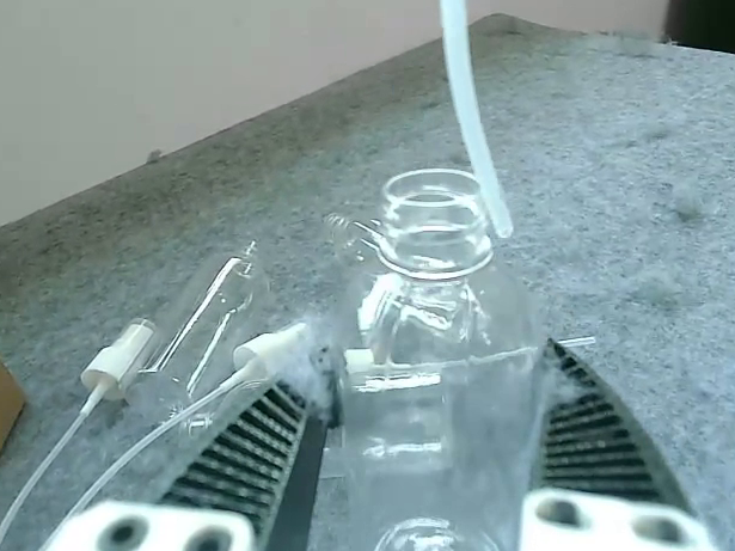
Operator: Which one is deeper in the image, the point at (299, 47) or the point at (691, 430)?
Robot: the point at (299, 47)
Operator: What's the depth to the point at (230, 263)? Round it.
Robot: 35 cm
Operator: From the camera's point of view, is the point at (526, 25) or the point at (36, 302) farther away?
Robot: the point at (526, 25)
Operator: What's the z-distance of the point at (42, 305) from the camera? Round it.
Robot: 34 cm
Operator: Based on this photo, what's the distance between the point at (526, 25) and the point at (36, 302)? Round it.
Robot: 60 cm
